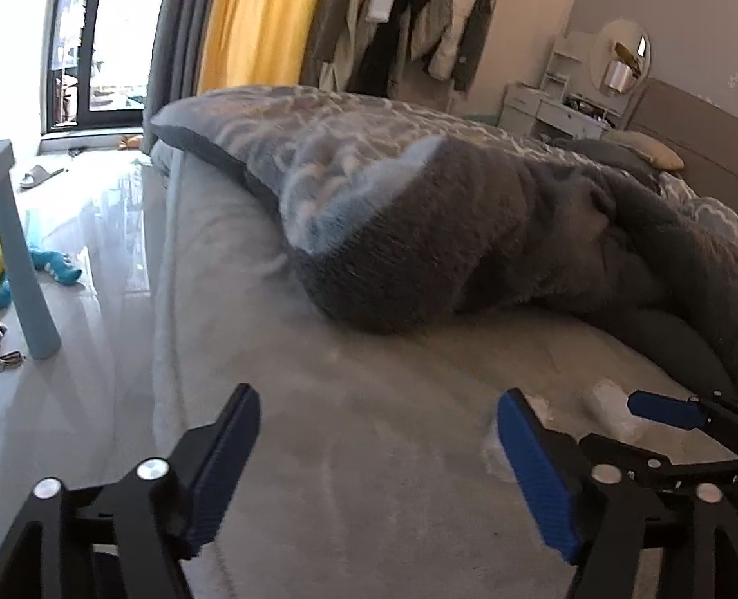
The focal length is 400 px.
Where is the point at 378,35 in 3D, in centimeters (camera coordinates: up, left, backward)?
(111.5, -3.4, -140.6)

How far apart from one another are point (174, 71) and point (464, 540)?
1.820 m

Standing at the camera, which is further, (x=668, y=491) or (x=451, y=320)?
(x=451, y=320)

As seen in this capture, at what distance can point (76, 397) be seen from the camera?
0.592 meters

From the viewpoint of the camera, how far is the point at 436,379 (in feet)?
0.899

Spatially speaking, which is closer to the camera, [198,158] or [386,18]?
[198,158]

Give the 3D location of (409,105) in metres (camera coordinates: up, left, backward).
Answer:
(0.555, -0.115, -1.034)

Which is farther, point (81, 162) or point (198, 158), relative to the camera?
point (81, 162)

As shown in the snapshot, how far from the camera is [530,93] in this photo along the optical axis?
1.971 metres

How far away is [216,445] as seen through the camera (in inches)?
3.30

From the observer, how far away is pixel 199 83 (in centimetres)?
138.4

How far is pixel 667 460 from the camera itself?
0.138 metres

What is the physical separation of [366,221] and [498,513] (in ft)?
0.606

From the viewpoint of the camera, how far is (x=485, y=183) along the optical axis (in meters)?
0.264

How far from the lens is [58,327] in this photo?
0.699 meters

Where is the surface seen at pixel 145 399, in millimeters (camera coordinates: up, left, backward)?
(-191, 423, -648)

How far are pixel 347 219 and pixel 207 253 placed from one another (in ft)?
0.565

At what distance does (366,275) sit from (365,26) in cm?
156.3

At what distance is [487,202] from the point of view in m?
0.259

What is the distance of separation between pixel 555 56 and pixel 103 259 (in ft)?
8.667

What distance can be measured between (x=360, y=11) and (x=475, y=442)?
5.432ft

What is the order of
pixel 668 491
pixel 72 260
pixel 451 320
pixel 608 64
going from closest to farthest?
pixel 668 491, pixel 451 320, pixel 72 260, pixel 608 64

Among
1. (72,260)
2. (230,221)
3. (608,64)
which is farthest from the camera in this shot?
(608,64)
